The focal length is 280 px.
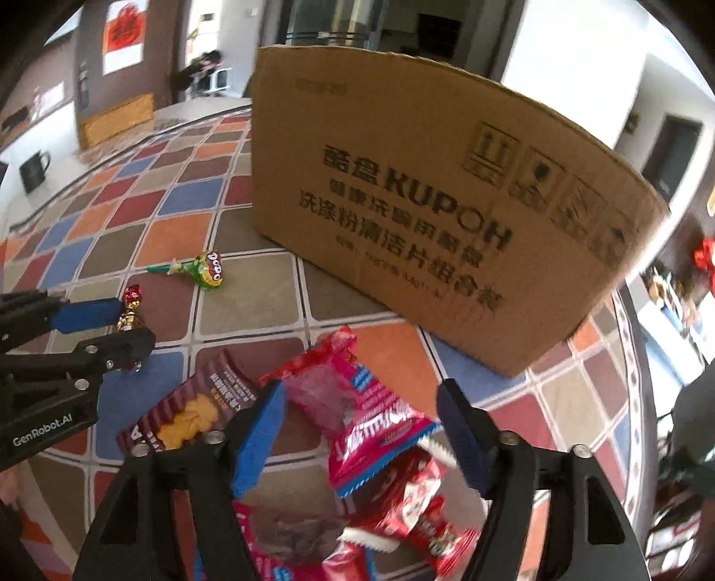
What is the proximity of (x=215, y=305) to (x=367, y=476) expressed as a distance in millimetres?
139

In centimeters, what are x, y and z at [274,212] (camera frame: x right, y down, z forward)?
(-6.3, -6.8, 18.2)

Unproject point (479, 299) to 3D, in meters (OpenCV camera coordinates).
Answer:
(0.063, -0.004, 0.137)

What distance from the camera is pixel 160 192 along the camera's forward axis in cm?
24.2

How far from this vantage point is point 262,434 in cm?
8.4

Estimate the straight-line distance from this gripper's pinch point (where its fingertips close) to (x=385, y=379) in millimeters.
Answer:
30

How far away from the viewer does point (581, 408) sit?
16.0 centimetres

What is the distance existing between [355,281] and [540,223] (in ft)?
0.401

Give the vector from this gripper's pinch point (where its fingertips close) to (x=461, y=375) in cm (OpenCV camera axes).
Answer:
(6.3, 0.7, 3.6)

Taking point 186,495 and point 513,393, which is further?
point 513,393

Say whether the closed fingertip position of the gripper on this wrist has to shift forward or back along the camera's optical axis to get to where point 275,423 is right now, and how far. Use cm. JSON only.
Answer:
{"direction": "back", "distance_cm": 3.2}

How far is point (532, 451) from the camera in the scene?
6.3cm

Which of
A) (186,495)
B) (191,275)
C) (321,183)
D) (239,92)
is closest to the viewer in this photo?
(186,495)

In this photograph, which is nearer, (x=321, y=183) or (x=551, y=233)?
(x=551, y=233)

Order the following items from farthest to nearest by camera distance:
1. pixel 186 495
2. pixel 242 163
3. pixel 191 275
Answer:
pixel 242 163 → pixel 191 275 → pixel 186 495

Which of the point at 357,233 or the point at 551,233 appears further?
the point at 357,233

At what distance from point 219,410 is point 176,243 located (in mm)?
159

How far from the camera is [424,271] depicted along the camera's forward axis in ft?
0.481

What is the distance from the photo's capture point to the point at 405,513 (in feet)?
0.303

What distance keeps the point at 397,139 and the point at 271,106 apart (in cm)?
8.1

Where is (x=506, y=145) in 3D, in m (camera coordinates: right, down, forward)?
(0.056, -0.063, 0.082)

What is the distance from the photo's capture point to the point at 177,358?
5.39 inches

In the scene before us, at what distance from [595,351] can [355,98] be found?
29.8 centimetres

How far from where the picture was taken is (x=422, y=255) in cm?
14.1

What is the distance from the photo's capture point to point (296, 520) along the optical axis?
94mm

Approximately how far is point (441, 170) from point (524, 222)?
1.65 inches

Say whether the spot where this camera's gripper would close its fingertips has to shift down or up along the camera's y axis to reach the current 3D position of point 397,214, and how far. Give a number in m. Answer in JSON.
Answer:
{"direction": "up", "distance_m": 0.083}
